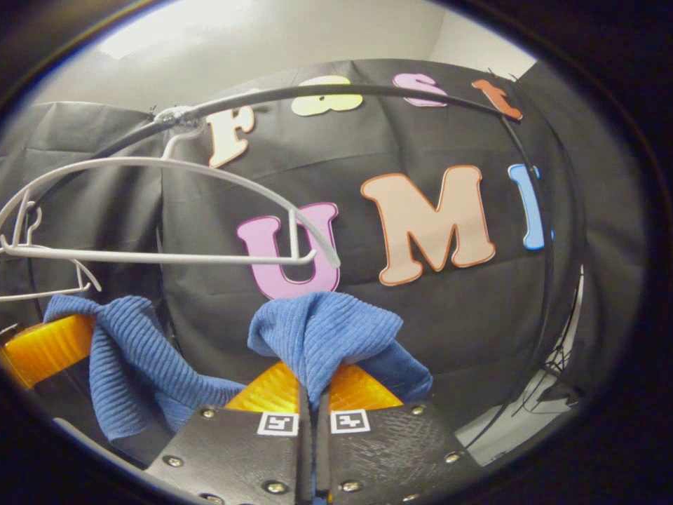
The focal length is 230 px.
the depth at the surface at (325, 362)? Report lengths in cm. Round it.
10 centimeters

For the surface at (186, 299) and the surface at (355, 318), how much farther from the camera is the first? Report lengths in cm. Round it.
46 centimeters

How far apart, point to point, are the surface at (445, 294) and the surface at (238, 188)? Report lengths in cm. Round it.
66 centimeters

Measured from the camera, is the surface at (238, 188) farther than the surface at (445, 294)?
yes

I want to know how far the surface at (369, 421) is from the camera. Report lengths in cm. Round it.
6 centimeters

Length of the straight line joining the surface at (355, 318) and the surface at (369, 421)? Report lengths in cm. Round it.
7 centimeters

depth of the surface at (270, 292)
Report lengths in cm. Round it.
56 centimeters

